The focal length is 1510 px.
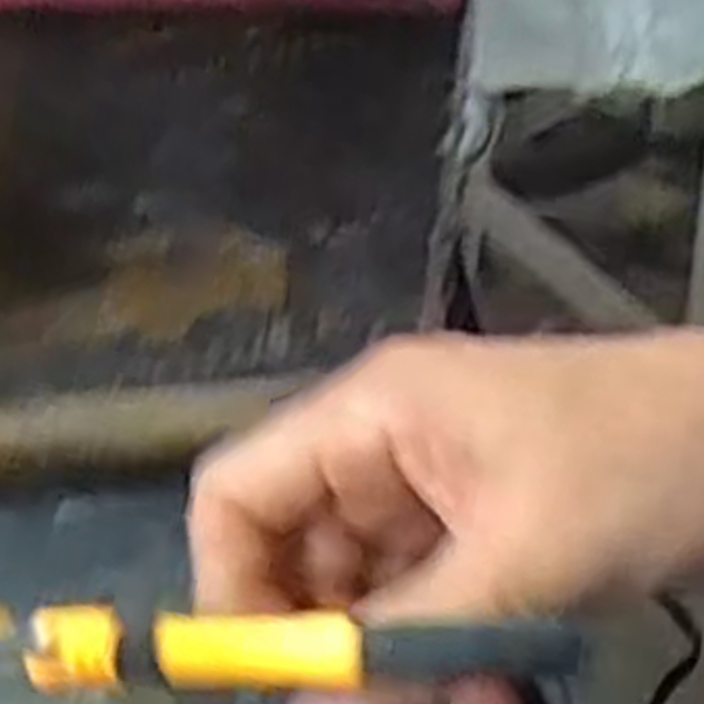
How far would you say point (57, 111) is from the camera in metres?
0.555

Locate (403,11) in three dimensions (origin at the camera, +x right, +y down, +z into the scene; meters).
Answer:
(0.019, -0.131, 0.583)

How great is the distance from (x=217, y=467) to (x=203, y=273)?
0.201m

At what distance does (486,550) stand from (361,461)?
0.111 ft

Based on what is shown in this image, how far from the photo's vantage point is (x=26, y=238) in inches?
20.38

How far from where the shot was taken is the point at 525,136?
5.278 feet

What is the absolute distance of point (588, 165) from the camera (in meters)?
1.659

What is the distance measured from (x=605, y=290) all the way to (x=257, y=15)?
78.9 cm

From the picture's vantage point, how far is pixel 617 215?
1569 millimetres

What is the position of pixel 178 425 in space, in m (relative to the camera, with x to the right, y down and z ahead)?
(-0.049, 0.021, 0.423)

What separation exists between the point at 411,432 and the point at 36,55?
33.7 cm

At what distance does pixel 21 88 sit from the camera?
0.561 m

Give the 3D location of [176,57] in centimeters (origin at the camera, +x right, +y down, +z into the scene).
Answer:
(-6.8, -11.3, 57.8)

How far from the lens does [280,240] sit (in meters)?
0.512

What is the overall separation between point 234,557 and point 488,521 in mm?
57

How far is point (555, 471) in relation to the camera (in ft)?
0.908

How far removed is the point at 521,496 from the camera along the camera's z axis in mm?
278
